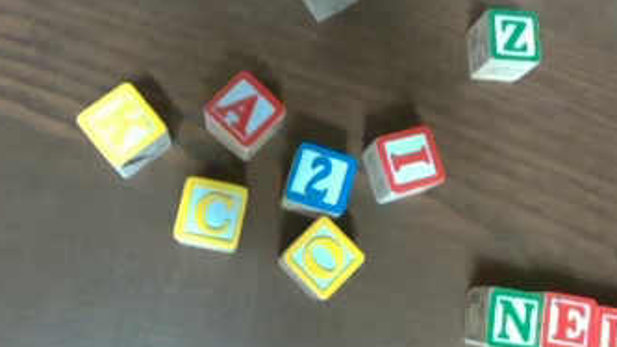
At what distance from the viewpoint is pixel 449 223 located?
0.330 metres

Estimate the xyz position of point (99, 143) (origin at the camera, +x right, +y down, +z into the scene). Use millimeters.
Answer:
(-96, -13, 284)

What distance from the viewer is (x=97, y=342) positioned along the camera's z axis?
0.968 feet

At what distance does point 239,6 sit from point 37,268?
171 mm

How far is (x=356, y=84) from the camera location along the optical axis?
13.37 inches

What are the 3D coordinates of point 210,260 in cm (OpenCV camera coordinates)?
(-4.9, 4.5, 31.0)

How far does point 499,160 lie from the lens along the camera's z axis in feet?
1.123

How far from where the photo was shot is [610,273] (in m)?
0.338

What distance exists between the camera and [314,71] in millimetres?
338

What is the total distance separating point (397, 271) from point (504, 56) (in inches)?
5.12

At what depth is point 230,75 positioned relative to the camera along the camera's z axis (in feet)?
1.084

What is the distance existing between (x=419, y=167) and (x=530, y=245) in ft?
0.292

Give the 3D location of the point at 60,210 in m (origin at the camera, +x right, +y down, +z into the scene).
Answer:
(-0.122, 0.019, 0.305)

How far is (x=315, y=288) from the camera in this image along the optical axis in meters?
0.284

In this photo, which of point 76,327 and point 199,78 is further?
point 199,78

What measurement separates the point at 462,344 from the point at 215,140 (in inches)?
6.75

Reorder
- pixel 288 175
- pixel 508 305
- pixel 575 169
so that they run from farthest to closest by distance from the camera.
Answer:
pixel 575 169 → pixel 288 175 → pixel 508 305

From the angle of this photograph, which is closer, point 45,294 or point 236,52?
point 45,294

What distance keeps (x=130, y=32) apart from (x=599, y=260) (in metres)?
0.292

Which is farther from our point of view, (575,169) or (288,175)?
(575,169)

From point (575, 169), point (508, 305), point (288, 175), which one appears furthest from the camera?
point (575, 169)

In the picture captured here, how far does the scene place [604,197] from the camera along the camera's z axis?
13.64 inches

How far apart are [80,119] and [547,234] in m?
0.255
